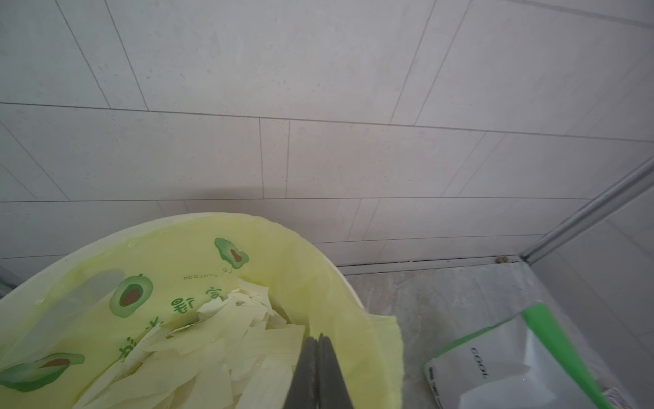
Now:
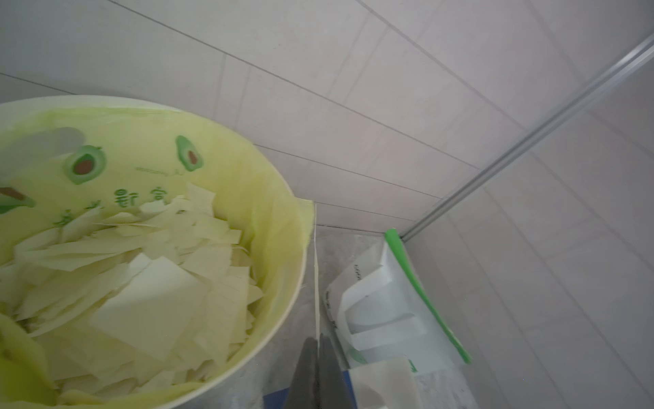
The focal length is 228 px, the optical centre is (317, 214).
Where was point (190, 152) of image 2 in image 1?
[232, 251]
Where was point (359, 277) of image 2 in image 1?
[484, 373]
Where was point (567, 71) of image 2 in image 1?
out of view
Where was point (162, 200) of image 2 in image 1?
[219, 297]
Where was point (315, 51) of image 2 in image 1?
[365, 74]
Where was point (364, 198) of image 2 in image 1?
[461, 223]
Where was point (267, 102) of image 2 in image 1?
[316, 152]
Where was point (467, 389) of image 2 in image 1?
out of view
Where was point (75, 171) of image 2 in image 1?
[123, 304]
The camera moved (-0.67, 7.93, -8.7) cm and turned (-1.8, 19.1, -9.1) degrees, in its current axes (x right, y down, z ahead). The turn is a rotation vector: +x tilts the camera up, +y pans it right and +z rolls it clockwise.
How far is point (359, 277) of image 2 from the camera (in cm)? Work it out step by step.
Match in image 1: (484, 373)
Lens distortion: small, but non-square pixels can throw off triangulation
Depth by eye: about 40.8 cm
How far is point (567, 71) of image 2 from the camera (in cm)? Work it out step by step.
Match in image 1: out of view, so can't triangulate
Depth by eye: about 46.9 cm
